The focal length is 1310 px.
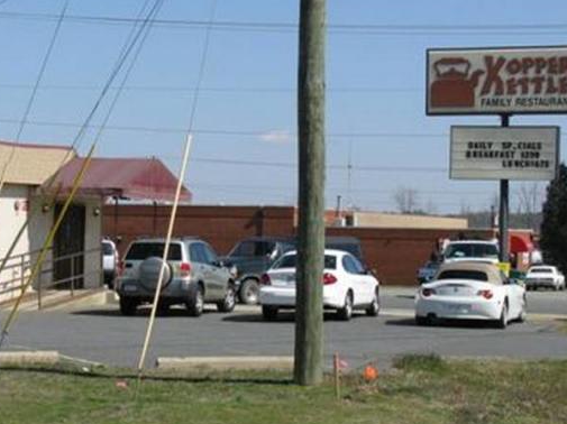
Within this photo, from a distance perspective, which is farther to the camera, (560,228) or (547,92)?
(560,228)

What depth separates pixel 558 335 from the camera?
24.7 metres

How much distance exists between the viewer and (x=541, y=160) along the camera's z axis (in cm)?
3554

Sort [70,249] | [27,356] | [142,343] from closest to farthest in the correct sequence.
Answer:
[27,356] → [142,343] → [70,249]

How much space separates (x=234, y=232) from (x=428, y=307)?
1243 inches

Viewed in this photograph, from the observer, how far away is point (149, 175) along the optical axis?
33.7 meters

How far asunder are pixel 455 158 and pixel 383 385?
21008 millimetres

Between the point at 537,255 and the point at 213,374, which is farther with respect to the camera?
the point at 537,255

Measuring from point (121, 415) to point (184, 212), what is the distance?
44.9m

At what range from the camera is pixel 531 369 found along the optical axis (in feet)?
57.7

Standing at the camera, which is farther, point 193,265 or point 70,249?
point 70,249

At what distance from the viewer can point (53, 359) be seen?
1759 cm

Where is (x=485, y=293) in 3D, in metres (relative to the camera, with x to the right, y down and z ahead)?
(4.10, 1.66, 26.98)

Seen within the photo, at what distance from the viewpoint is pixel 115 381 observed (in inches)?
614

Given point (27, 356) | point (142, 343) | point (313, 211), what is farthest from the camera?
point (142, 343)

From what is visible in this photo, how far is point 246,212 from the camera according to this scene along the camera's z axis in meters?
58.2

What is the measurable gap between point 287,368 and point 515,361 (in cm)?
347

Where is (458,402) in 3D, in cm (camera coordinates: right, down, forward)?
(203, 221, 1539)

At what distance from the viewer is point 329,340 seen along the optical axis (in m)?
23.0

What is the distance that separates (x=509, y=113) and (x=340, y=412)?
2356 centimetres

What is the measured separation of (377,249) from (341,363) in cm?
4309

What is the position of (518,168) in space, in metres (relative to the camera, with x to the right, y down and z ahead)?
(6.26, -1.15, 35.63)

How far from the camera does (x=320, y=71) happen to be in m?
15.1
